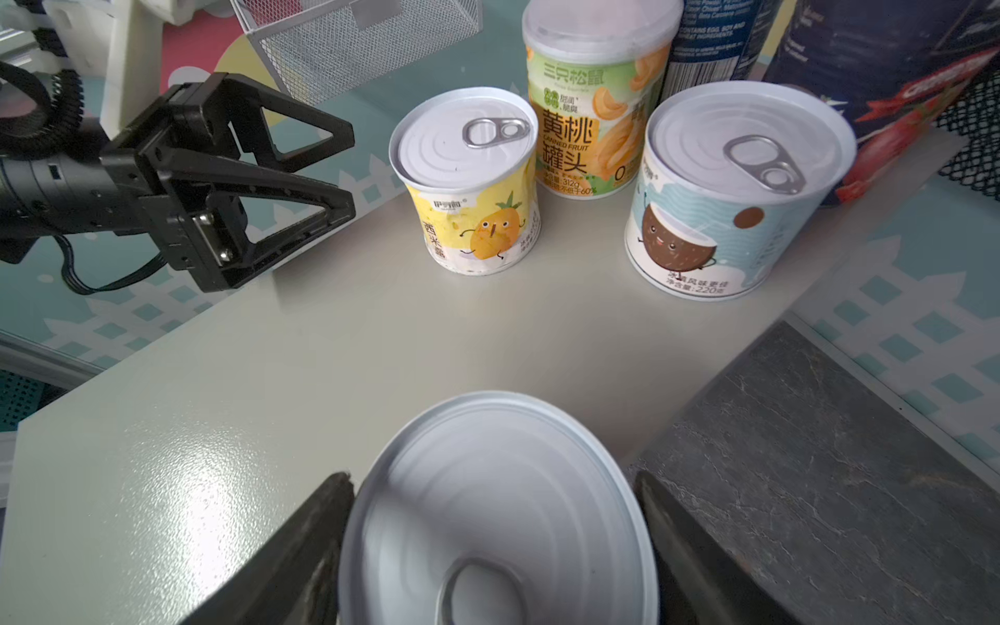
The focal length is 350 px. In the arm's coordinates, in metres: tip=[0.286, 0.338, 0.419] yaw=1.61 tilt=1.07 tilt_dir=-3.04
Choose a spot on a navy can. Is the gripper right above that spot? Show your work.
Navy can: pixel (887, 59)
Where the gripper would land: (487, 499)
Error right in the image ≈ 0.161 m
Error up in the image ≈ 0.136 m
Image right, in the arm's axes = (cos(yaw), sin(yaw)) = (cos(1.61), sin(1.61)) = (-0.039, 0.999)
Image up, in the arm's axes = (-sin(yaw), cos(yaw)) = (-0.999, -0.039)
Move = error right * image right + error up * image up = 0.161 * (-0.039, 0.999) + 0.136 * (-0.999, -0.039) = (-0.142, 0.156) m
New position = tip + move = (0.286, 0.338) + (-0.142, 0.156) = (0.144, 0.494) m
Distance to move = sqrt((-0.142)^2 + 0.156^2) = 0.211 m
Lined up (within 0.02 m)? 0.211 >= 0.02, so no
